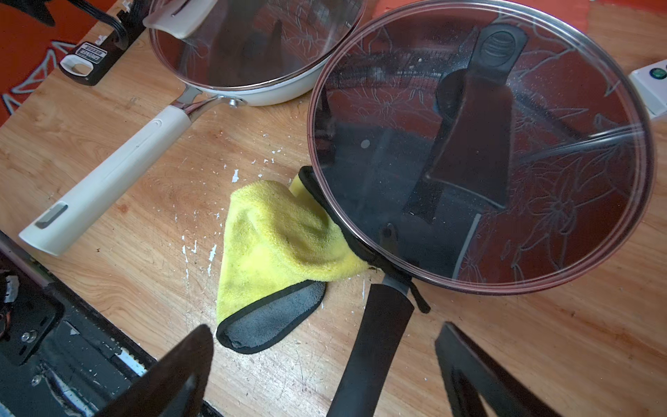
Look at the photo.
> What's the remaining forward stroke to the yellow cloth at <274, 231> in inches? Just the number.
4.8
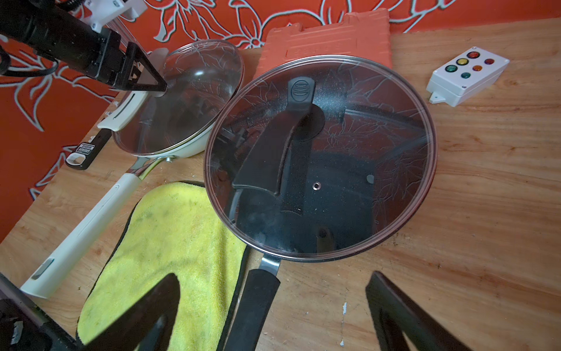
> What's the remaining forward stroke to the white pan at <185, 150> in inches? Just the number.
11.1
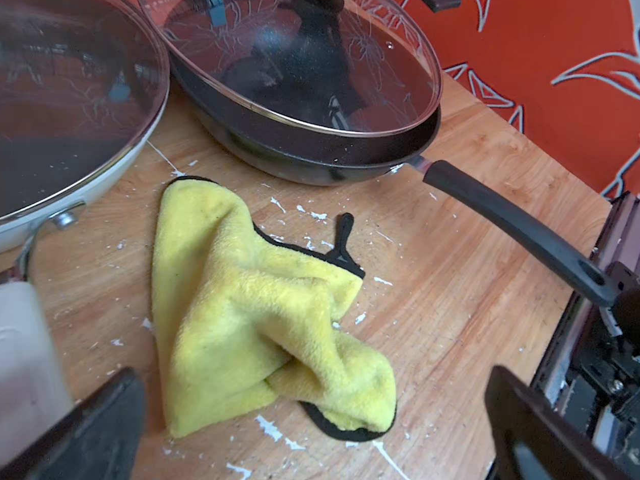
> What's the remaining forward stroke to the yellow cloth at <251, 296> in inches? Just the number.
3.3
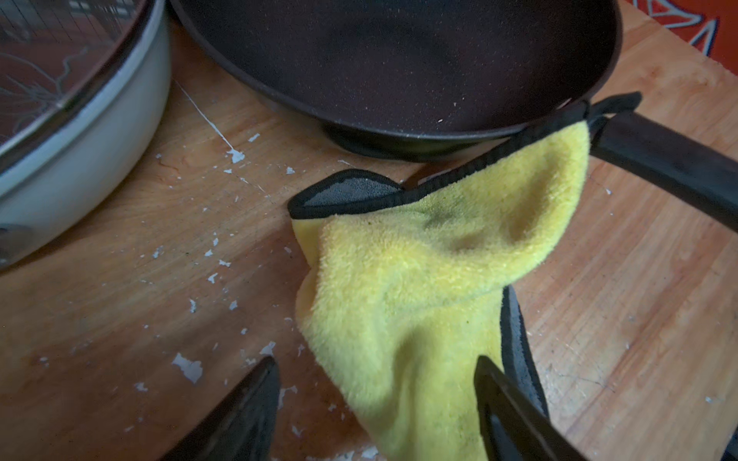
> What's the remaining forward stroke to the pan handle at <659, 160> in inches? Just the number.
2.4
